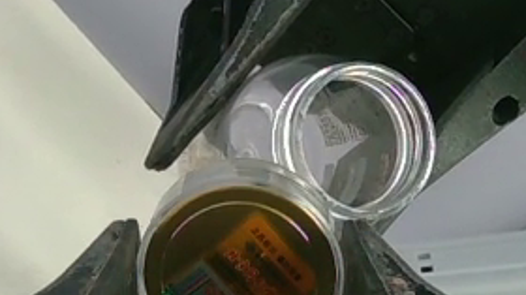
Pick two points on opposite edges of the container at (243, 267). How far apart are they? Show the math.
Physical size ≈ 3.7 cm
Opposite edges: (139, 264), (342, 264)
Size in the image = 342 − 139 = 203 px
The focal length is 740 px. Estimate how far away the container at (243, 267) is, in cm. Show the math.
Depth = focal length × physical size ÷ size in the image = 740 × 3.7 ÷ 203 = 13.5 cm
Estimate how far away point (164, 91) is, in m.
0.797
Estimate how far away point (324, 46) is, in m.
0.246
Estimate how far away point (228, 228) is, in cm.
13.5
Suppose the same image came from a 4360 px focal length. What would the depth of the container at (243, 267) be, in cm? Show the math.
Depth = focal length × physical size ÷ size in the image = 4360 × 3.7 ÷ 203 = 79.5 cm
